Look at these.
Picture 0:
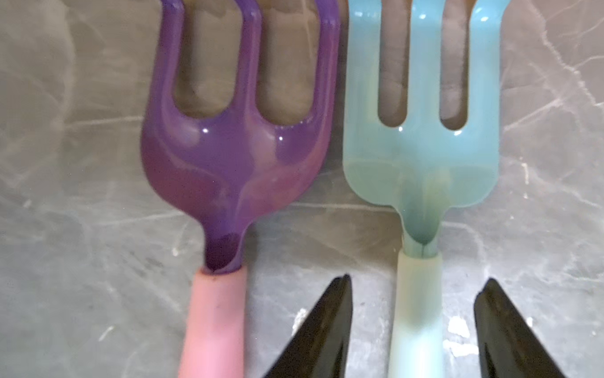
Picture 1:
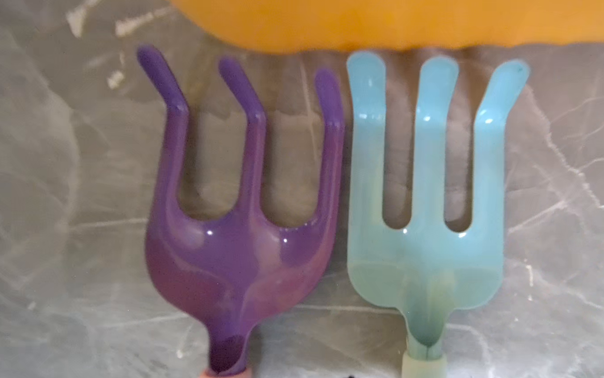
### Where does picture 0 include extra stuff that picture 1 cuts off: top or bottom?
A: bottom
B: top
A

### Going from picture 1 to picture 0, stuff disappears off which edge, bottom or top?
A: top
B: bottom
A

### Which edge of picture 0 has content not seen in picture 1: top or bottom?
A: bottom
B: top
A

